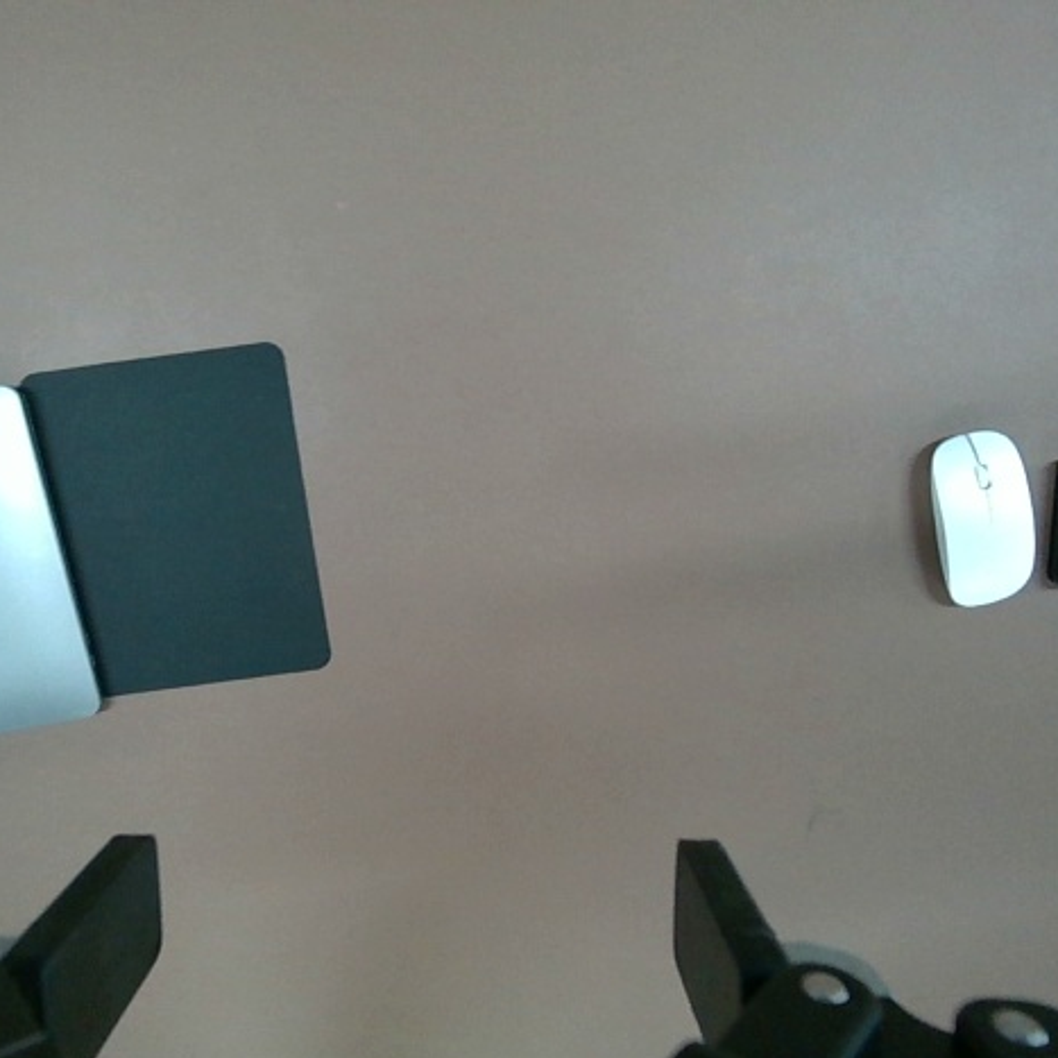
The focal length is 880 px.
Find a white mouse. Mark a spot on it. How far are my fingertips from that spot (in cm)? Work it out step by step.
Where the fingertips would meet: pixel (416, 885), depth: about 16.4 cm
White mouse: pixel (979, 476), depth: about 54.6 cm
Forward = object depth - fingertip depth = 54.6 - 16.4 = 38.2 cm
Right of the fingertips: about 32.9 cm
Down from the fingertips: about -11.0 cm
Straight-line distance = sqrt(forward^2 + right^2 + down^2) = sqrt(38.2^2 + 32.9^2 + (-11.0)^2) = 51.6 cm
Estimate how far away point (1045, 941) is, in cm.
62.7
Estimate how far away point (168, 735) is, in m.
0.574
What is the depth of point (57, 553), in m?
0.542
